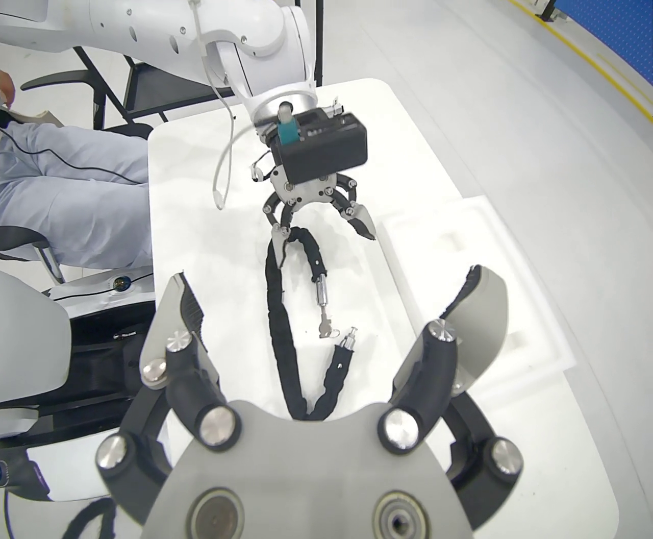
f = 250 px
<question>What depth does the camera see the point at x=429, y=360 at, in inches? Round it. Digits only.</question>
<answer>3</answer>
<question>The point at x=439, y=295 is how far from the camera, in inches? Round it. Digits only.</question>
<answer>15</answer>
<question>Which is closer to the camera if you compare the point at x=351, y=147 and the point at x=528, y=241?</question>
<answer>point at x=351, y=147</answer>
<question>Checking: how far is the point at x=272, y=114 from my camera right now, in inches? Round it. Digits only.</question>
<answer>10</answer>
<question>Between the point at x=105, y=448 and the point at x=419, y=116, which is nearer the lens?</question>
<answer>point at x=105, y=448</answer>
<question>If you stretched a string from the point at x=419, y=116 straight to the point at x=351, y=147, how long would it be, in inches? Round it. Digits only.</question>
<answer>62</answer>
